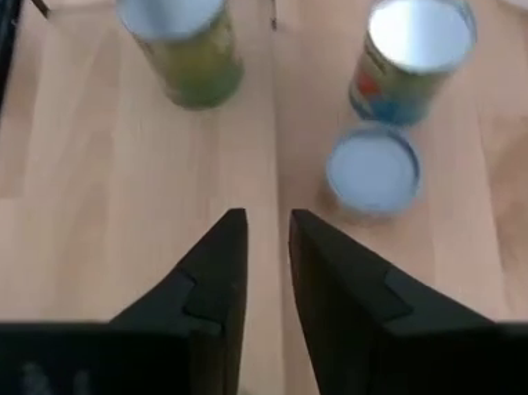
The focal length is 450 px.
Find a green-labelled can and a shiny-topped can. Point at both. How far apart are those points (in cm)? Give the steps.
Green-labelled can: pixel (172, 11), depth ~ 25.9 cm
Shiny-topped can: pixel (420, 36), depth ~ 28.5 cm
Difference in the image plane ~ 15.6 cm
Depth difference = 28.5 - 25.9 = 2.6 cm
Distance = sqrt(difference in the image plane**2 + depth difference**2) = sqrt(15.6**2 + 2.6**2) = 15.8 cm
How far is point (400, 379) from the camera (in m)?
0.053
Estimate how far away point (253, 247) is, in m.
0.304
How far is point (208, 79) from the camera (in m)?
0.305
